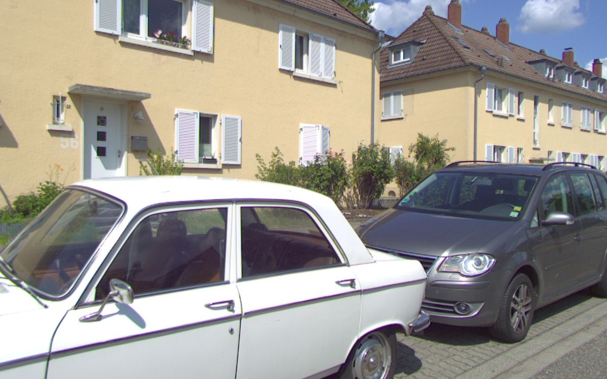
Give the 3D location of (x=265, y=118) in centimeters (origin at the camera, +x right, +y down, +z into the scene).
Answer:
(-114, -202, 1396)

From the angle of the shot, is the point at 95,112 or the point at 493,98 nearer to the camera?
the point at 95,112

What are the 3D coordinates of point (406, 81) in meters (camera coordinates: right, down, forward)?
(5.33, -5.48, 25.30)

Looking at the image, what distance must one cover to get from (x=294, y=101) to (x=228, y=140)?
2875 mm

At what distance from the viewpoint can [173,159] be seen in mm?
11566

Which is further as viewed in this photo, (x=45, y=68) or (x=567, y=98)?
(x=567, y=98)

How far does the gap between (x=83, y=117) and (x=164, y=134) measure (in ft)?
6.61

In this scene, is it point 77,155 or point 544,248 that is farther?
point 77,155

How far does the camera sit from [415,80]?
24908 millimetres

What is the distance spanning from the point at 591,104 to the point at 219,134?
1108 inches

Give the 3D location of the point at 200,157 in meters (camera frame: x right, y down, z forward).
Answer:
(-2.80, -0.84, 12.59)

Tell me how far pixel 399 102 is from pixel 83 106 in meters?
18.5

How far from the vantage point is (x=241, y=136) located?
1330cm

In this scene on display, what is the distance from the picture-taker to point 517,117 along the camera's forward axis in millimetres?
25550

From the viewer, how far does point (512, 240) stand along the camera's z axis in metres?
4.40

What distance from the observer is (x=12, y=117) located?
9.30m

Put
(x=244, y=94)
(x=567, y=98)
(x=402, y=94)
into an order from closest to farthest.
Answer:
(x=244, y=94)
(x=402, y=94)
(x=567, y=98)

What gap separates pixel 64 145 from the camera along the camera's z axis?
10.0 metres

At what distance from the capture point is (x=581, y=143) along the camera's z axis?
30780 millimetres

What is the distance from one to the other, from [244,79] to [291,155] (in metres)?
2.74

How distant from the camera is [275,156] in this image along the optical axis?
14.3 metres

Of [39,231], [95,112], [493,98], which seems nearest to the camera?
[39,231]

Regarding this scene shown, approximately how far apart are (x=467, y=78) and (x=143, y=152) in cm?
1676
